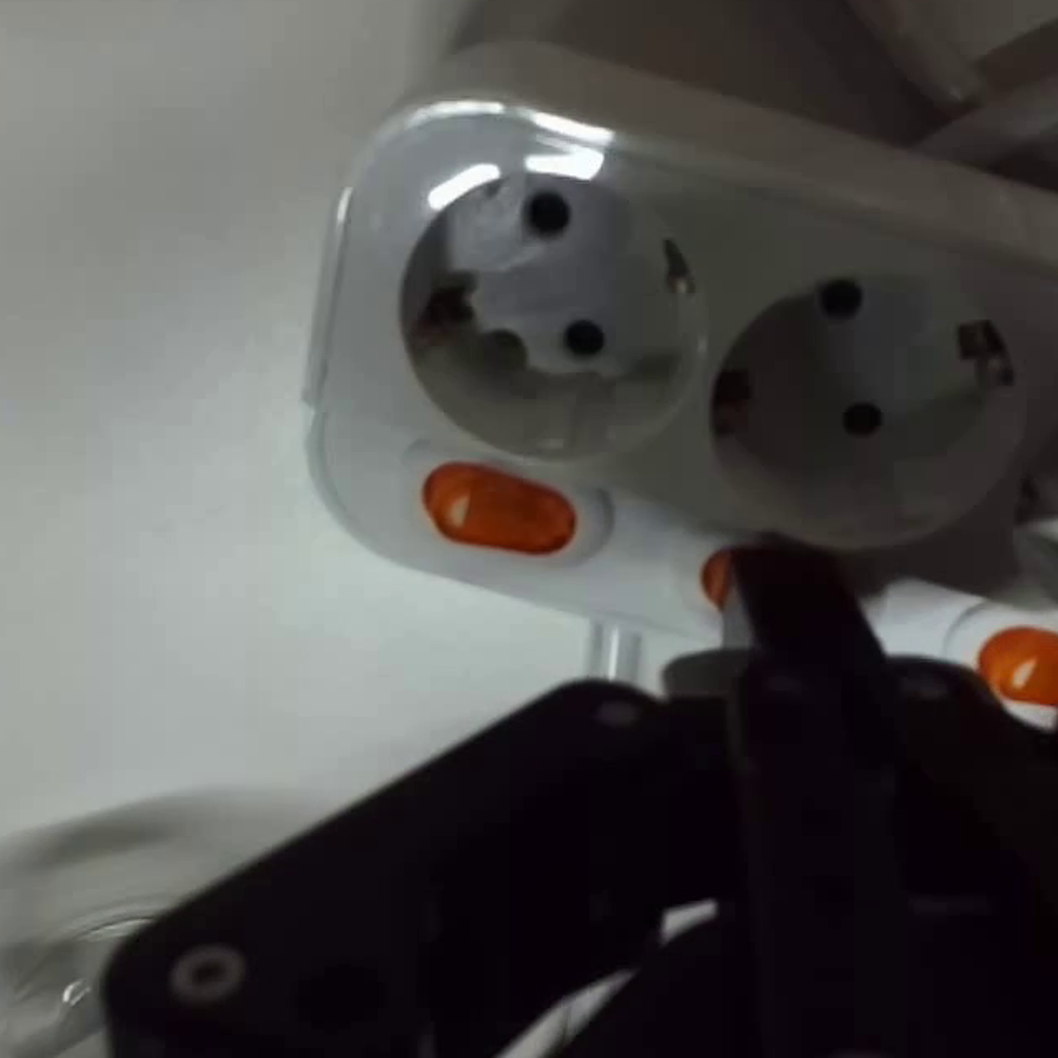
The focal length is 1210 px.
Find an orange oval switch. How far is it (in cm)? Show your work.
Location: (492, 510)
Edge pixels: (423, 492), (576, 531)
Apparent span = √((576 - 423)² + (531 - 492)²) = 158 px
Physical span ≈ 2.2 cm
Distance = focal length × physical span / apparent span = 1210 × 2.2 / 158 = 16.8 cm
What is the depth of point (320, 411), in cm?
16.4
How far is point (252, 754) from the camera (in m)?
0.250
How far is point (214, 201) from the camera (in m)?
0.204
